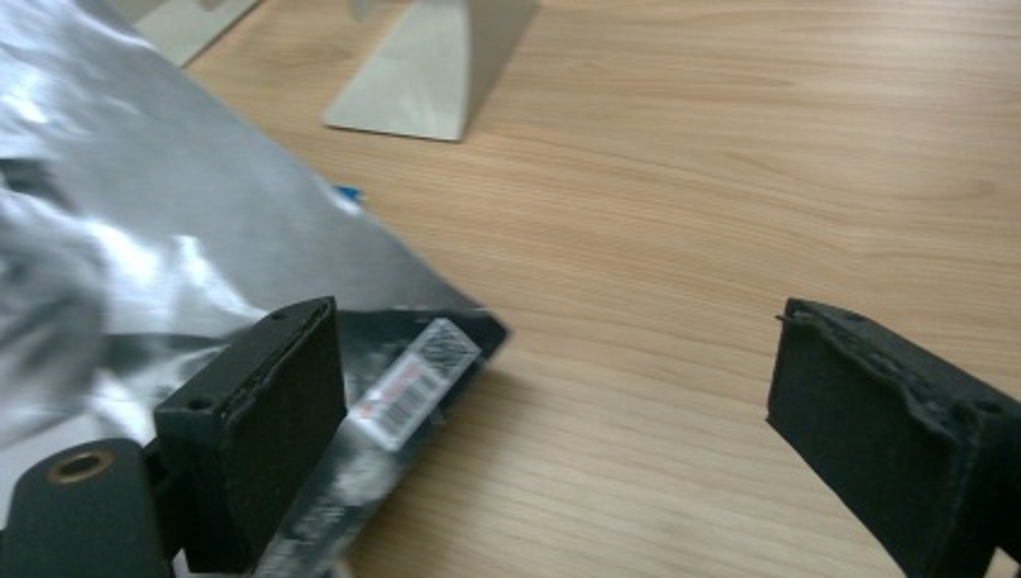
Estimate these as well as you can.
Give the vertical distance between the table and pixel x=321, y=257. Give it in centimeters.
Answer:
4.7 cm.
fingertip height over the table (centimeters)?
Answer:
7.0 cm.
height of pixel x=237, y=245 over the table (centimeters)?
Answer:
5.4 cm.
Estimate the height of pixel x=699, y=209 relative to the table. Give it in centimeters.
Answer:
0.0 cm.
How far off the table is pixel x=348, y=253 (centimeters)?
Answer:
4.5 cm.
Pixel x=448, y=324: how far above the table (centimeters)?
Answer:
3.2 cm.
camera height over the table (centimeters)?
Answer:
16.8 cm.
